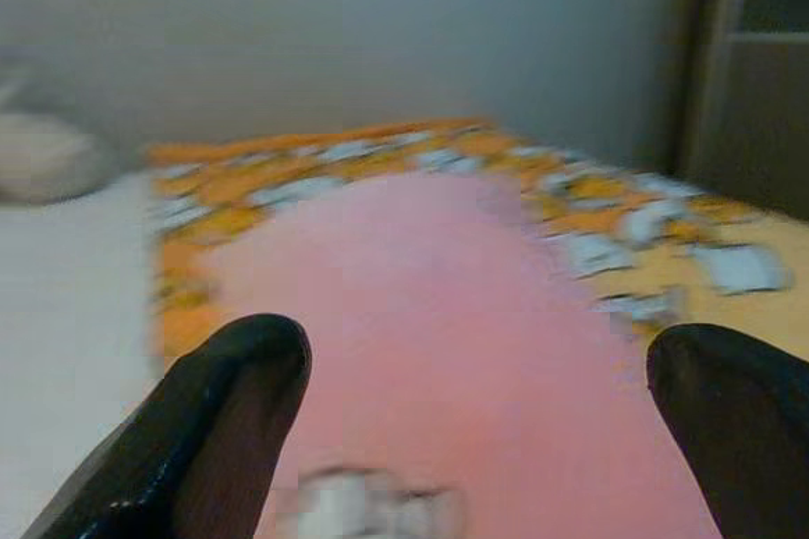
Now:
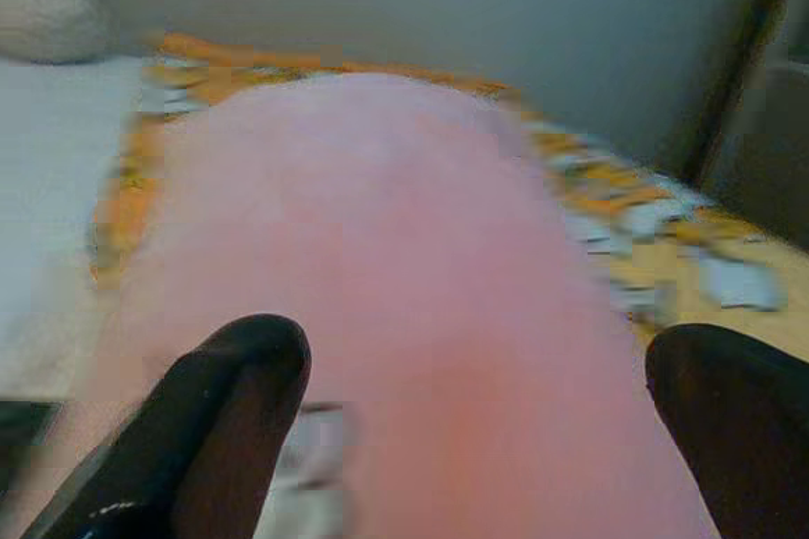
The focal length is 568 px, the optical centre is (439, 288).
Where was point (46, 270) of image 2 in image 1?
[121, 404]
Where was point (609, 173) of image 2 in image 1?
[597, 185]
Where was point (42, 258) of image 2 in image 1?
[113, 393]
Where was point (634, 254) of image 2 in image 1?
[637, 263]
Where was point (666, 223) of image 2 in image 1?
[662, 225]
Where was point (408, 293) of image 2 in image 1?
[464, 384]
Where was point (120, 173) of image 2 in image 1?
[160, 294]
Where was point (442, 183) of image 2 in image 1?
[464, 274]
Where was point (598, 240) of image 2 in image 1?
[600, 257]
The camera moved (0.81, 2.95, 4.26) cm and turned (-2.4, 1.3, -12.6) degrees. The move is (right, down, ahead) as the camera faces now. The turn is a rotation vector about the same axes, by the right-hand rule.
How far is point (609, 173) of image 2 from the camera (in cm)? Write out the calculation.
In image 1: (597, 185)
Lens distortion: small
With the camera's turn undone = (597, 185) rotated by (2.4, -1.3, 12.6) degrees = (606, 197)
Disparity in y = 197 - 173 = 24 px
Pixels from centre = 197 - 288 = -91 px
Depth = (focal length * move down - pixels from centre * move ahead) / disparity = (568 * 2.95 - (-91) * 4.26) / 24 = (1675.6 - (-387.66)) / 24 = 2063.26 / 24 = 86.0 cm
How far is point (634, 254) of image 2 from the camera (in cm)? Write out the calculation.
In image 1: (637, 263)
Lens distortion: small
With the camera's turn undone = (637, 263) rotated by (2.4, -1.3, 12.6) degrees = (626, 282)
Disparity in y = 282 - 254 = 28 px
Pixels from centre = 282 - 288 = -6 px
Depth = (focal length * move down - pixels from centre * move ahead) / disparity = (568 * 2.95 - (-6) * 4.26) / 28 = (1675.6 - (-25.56)) / 28 = 1701.16 / 28 = 60.8 cm
